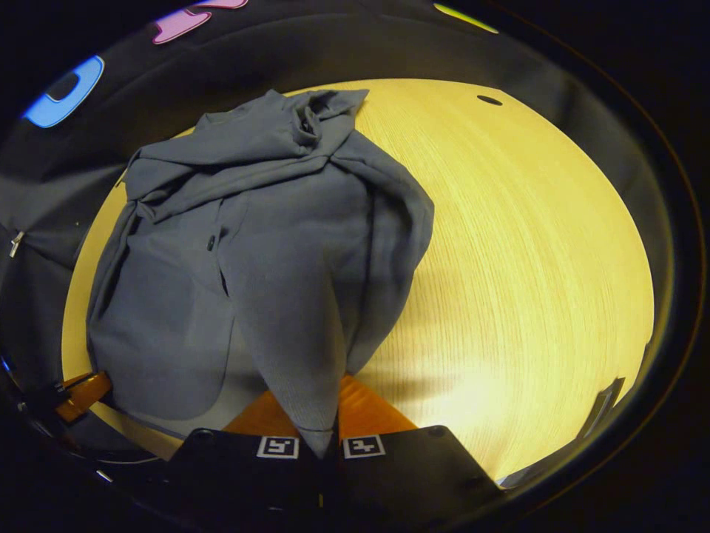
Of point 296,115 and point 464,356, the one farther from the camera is point 296,115.
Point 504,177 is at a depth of 202 mm.
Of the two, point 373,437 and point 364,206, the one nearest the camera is point 373,437.
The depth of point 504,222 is 179 mm.
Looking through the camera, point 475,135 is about 240 mm away.
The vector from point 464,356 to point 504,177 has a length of 205 mm.
